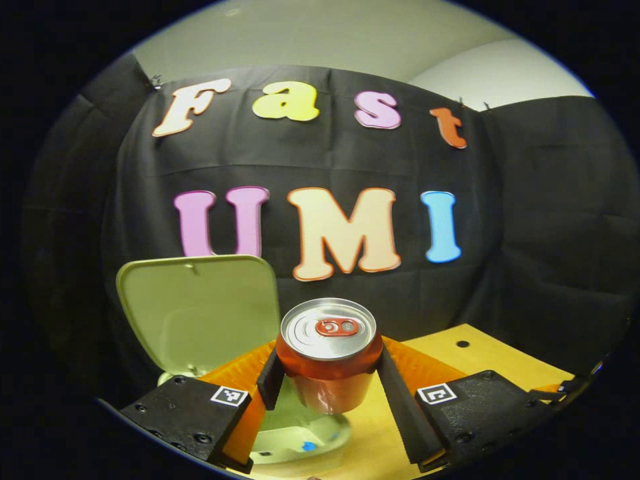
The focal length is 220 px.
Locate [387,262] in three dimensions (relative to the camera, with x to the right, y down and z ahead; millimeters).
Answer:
(211, 80, 646)

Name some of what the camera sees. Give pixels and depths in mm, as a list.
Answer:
- pop can (329,353): 88 mm

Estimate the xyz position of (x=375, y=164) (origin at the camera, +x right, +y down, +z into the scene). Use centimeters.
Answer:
(17.2, -27.5, 62.5)

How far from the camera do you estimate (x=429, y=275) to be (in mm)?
677

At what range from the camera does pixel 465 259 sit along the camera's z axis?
69.9 cm

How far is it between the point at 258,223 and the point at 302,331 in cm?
50.4

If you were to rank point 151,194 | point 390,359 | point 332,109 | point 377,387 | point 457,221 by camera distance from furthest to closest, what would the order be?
point 457,221 > point 332,109 > point 151,194 > point 377,387 > point 390,359

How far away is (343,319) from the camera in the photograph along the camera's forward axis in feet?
0.356

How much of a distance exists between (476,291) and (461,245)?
0.273 meters

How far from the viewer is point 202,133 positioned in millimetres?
518

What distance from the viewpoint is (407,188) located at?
0.647 meters

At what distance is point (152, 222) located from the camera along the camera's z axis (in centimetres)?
51.1

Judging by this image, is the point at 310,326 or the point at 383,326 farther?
the point at 383,326

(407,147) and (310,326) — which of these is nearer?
(310,326)

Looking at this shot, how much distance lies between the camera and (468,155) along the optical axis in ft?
2.266

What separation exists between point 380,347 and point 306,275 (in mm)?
508

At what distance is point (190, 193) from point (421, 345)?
3.178 ft

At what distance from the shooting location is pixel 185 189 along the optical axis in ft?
1.719
